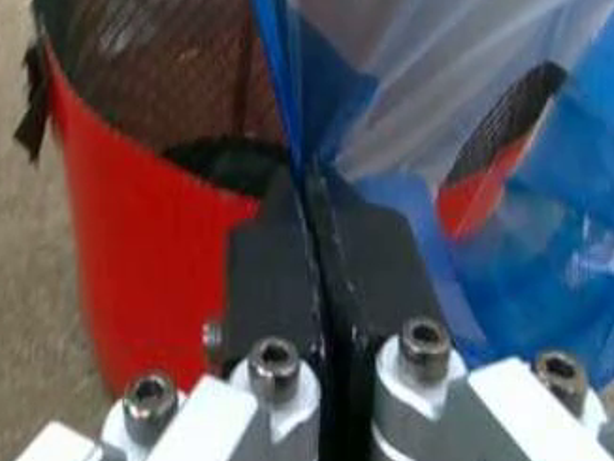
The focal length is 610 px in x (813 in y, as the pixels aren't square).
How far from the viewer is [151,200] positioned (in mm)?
192

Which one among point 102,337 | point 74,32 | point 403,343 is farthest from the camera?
point 102,337

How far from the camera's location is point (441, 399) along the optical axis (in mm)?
89

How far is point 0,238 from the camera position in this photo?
0.339m

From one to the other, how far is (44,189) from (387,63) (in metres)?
0.297

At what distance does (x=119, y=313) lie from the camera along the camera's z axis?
235 millimetres

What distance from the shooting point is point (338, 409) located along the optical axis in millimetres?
102

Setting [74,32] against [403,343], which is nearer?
[403,343]

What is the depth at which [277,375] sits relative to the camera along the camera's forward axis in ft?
0.282

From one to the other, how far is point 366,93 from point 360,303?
1.63 inches

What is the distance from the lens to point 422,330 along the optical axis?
0.310 feet

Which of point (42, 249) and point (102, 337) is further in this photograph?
point (42, 249)

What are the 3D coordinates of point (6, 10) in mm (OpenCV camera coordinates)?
(-235, -129, 450)

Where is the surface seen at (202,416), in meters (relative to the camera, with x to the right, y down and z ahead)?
(-0.013, 0.017, 0.076)

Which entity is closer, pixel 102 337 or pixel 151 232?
pixel 151 232

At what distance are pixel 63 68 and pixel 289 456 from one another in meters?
0.145

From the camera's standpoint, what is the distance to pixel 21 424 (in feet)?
0.939

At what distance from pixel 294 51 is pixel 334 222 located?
2.7 cm

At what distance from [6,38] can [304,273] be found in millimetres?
411

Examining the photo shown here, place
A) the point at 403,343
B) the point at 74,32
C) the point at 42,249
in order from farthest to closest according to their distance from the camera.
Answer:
1. the point at 42,249
2. the point at 74,32
3. the point at 403,343

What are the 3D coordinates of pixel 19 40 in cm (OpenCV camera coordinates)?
(-21.5, -10.6, 43.3)

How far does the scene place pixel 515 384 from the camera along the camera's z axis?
8.0cm
